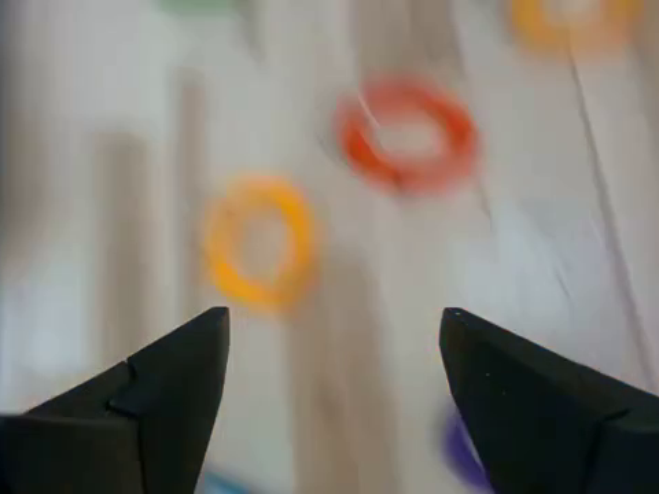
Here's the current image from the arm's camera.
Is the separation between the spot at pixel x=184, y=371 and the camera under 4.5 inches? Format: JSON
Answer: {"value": true}
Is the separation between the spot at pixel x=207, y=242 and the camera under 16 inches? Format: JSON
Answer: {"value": true}
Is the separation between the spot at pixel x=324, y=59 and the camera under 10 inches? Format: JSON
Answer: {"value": true}
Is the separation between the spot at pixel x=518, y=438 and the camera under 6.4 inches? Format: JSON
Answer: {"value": true}
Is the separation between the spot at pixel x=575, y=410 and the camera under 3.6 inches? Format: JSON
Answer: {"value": true}
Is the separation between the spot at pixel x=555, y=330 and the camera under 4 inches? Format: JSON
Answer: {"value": false}
